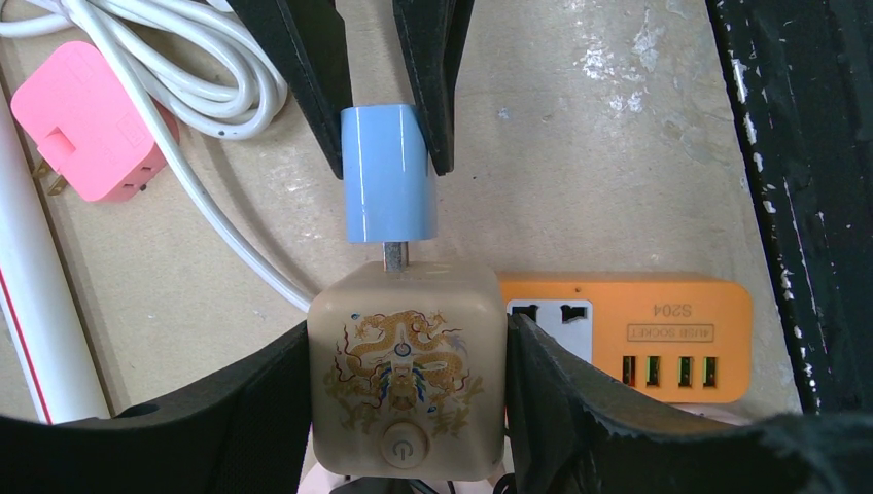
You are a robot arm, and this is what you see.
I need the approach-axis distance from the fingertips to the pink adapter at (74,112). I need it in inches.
4.1 inches
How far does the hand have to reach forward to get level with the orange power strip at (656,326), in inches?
0.5 inches
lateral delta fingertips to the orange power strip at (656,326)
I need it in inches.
right by 3.6 inches
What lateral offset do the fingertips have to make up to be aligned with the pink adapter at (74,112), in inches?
left by 6.5 inches
